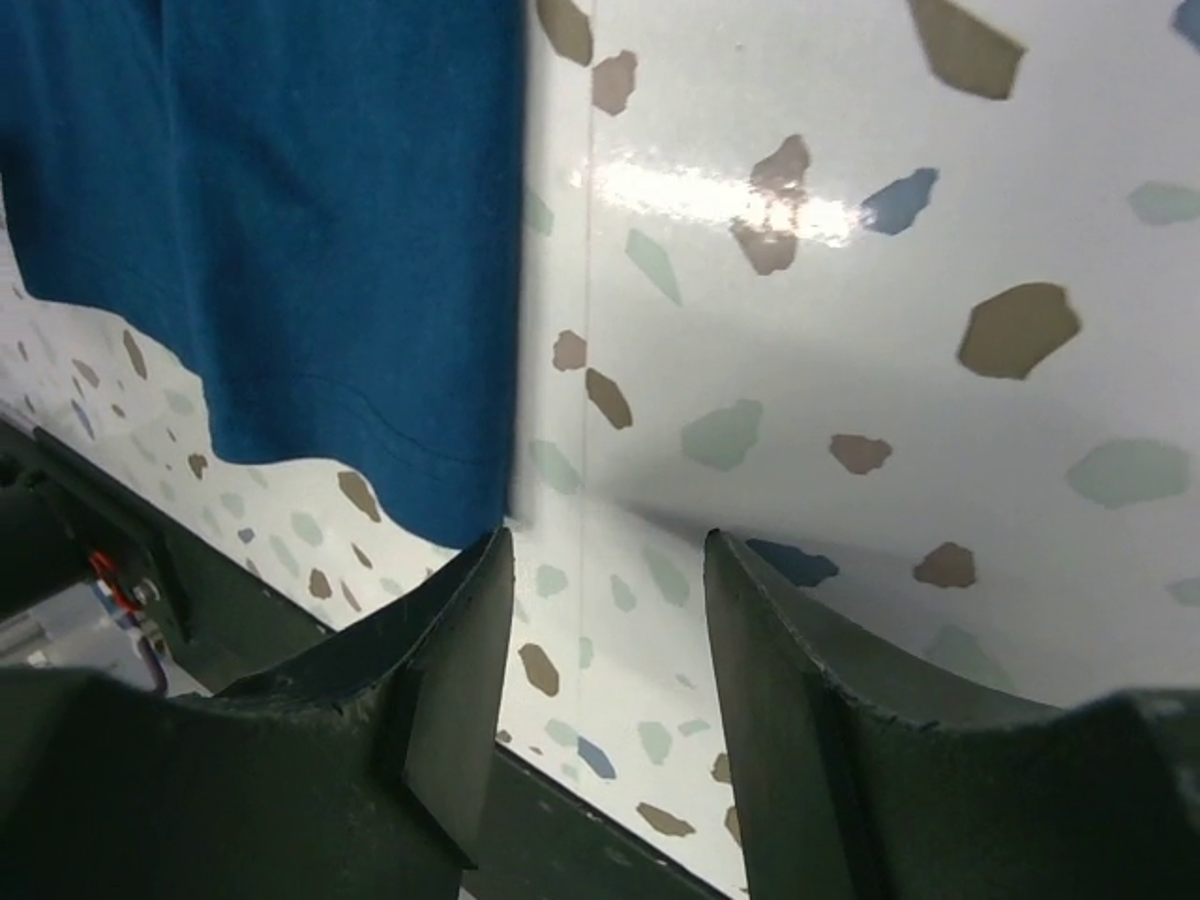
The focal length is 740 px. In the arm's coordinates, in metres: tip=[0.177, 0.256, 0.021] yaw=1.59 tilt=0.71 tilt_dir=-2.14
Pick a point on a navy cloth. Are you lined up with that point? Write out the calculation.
Navy cloth: pixel (276, 182)
Where the gripper would land if lowered straight down: (648, 517)
Error right in the picture: about -0.101 m
Error up in the picture: about 0.061 m
Picture right, in the arm's axes = (cos(yaw), sin(yaw)) = (cos(1.59), sin(1.59)) = (-0.019, 1.000)
Picture up, in the arm's axes = (-sin(yaw), cos(yaw)) = (-1.000, -0.019)
Move = error right * picture right + error up * picture up = -0.101 * (-0.019, 1.000) + 0.061 * (-1.000, -0.019) = (-0.059, -0.102) m
Target = tip + move = (0.177, 0.256) + (-0.059, -0.102) = (0.118, 0.154) m
Distance to move = sqrt((-0.059)^2 + (-0.102)^2) = 0.118 m
Lined up (within 0.02 m)? 0.118 >= 0.02, so no
